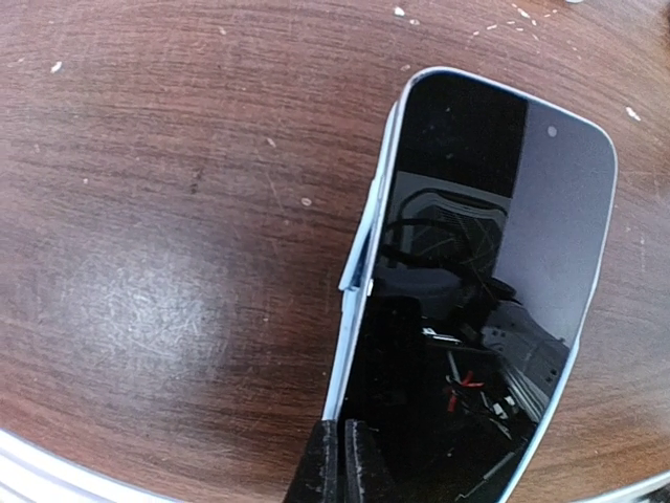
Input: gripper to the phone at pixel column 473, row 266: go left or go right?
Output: Confirmed: right.
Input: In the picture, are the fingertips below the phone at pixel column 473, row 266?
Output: Yes.
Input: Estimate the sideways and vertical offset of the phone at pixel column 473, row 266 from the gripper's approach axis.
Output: Shift 3.4 centimetres right and 4.6 centimetres up.
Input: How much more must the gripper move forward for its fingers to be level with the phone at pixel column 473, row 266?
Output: 1.9 centimetres from the fingertips.
